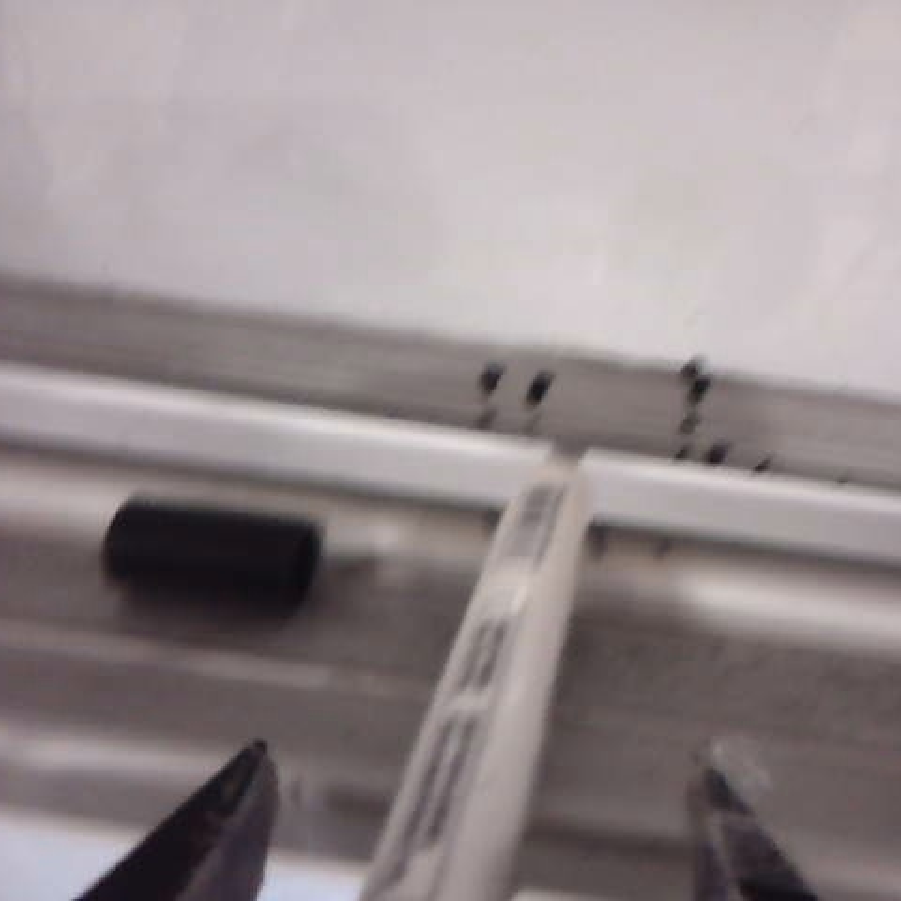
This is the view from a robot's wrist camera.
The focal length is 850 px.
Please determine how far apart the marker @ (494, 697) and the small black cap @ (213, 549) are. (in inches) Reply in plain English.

Straight-line distance, the marker @ (494, 697) to the small black cap @ (213, 549): 2.5 inches.

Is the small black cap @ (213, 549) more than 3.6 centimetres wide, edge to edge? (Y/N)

N.

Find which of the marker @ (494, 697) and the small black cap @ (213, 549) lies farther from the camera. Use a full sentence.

Between the marker @ (494, 697) and the small black cap @ (213, 549), the more distant from the lens is the small black cap.

